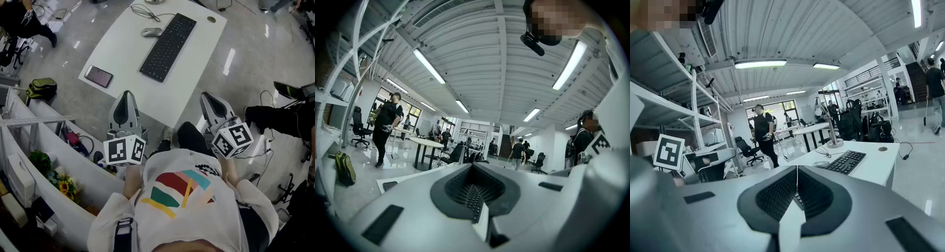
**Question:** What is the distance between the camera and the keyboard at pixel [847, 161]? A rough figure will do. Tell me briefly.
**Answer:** Around 0.4m.

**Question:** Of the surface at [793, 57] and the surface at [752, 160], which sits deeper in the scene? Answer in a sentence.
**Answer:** I think the surface at [752, 160].

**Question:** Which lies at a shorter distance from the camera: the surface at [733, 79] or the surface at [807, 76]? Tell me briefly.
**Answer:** The surface at [733, 79], by the look of it.

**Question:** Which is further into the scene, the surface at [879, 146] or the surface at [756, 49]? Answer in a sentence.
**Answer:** The surface at [756, 49] is further.

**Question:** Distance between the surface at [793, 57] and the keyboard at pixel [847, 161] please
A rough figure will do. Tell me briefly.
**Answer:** Straight line: 2.9m.

